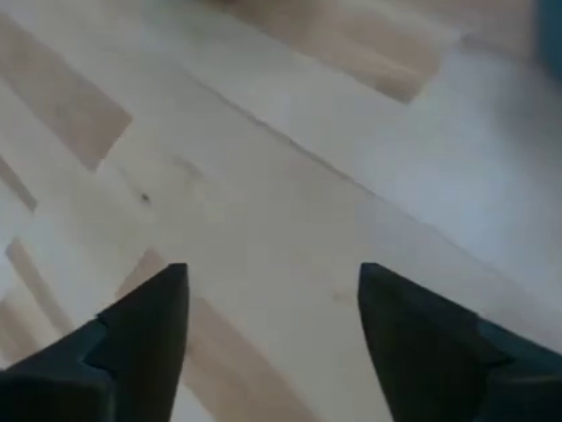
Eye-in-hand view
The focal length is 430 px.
How far is the point at (443, 290) to the point at (330, 286)? Answer in m.
0.048 metres
Of the point at (231, 210) and the point at (495, 230), which lies nearer to the camera?
the point at (495, 230)
Guess how far the point at (443, 290) is from the lens. Answer in m.
0.190 metres
What's the depth of the point at (330, 10) in this frame? Answer in m.
0.248 metres
Which lies at a shorter distance from the camera: the point at (330, 286) or the point at (150, 325)?
the point at (150, 325)
what depth is the point at (513, 116) at
Answer in m.
0.199 metres
Report the point-to-point distance between the point at (330, 10) and the point at (231, 210). Answer in m.
0.125 metres
What distance separates the point at (513, 116) from the point at (495, 230)? Answer in m.
0.051 metres
